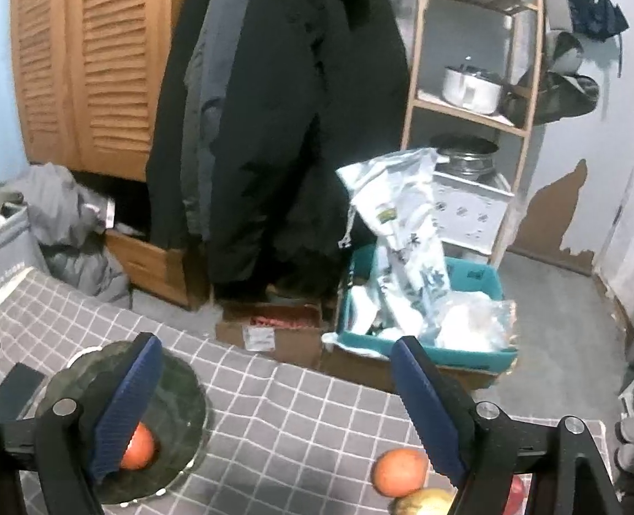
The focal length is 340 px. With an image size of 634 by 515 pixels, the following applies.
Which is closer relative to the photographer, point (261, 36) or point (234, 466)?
point (234, 466)

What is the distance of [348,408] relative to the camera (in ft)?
1.401

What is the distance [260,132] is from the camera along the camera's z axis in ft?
1.800

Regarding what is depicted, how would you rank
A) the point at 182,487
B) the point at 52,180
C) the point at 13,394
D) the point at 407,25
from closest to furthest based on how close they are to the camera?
1. the point at 182,487
2. the point at 13,394
3. the point at 52,180
4. the point at 407,25

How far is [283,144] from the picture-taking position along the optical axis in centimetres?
56.9

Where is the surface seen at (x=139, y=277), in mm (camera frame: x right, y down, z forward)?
(-573, 67, 999)

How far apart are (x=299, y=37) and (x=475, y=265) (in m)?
0.628

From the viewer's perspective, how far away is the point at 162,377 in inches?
16.48

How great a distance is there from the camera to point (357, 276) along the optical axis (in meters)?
0.763

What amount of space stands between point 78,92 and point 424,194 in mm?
932

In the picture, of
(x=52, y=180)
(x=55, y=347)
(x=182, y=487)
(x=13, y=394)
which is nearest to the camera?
(x=182, y=487)

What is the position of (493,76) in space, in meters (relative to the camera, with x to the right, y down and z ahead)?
(0.443, -0.427, 0.660)

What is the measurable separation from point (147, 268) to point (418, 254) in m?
0.784

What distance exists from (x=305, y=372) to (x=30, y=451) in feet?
1.405

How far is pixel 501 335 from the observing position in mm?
559

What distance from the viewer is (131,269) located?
992mm

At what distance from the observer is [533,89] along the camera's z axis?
58.8 centimetres

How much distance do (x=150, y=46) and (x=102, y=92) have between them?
0.708 ft

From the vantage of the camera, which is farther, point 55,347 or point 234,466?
point 55,347

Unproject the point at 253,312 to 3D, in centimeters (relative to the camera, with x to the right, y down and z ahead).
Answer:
(-17.3, 15.1, 92.2)

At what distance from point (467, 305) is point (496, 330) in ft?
0.251

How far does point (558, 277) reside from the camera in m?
1.454

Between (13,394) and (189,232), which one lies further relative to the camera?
(189,232)
